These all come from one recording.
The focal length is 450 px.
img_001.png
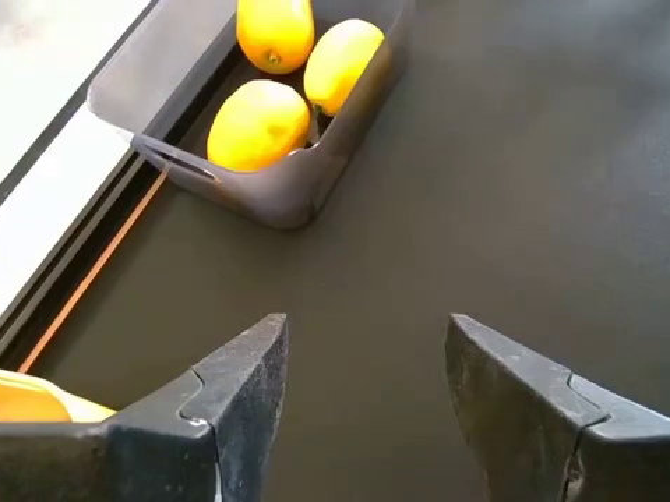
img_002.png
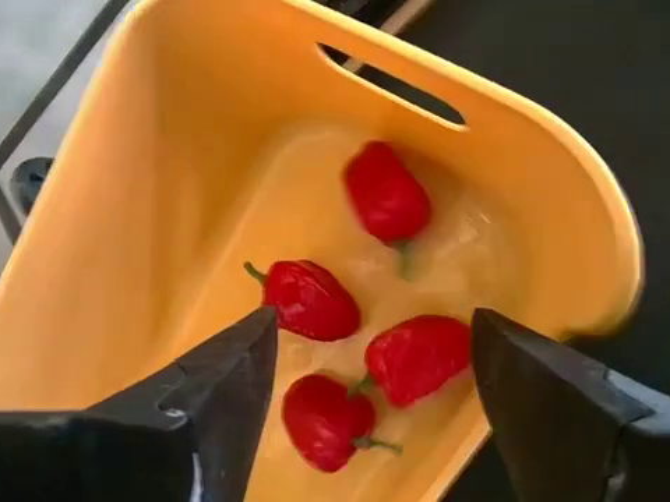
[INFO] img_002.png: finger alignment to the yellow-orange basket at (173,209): left: 0.07 m / up: 0.01 m
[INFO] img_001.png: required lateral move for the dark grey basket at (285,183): left
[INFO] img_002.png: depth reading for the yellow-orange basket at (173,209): 0.17 m
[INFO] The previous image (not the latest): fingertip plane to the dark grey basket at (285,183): 0.14 m
